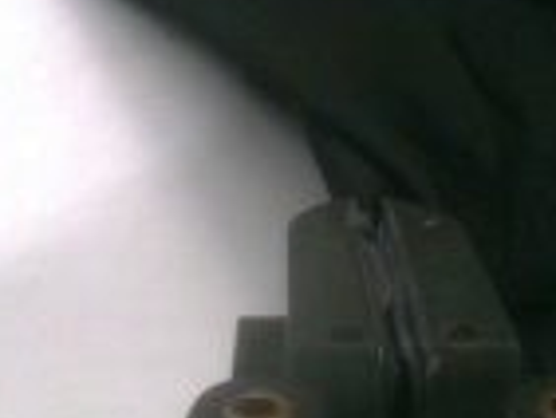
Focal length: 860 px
depth at point (33, 163) ... 13.8cm
point (554, 203) depth beyond point (305, 333) ... 7.6cm
straight-line distance point (498, 360) to point (33, 163) ... 8.9cm
greater camera distance (point (364, 163), point (498, 360)) ... point (364, 163)
point (191, 143) z distance from camera ... 14.7cm
distance camera to point (147, 88) ... 14.9cm
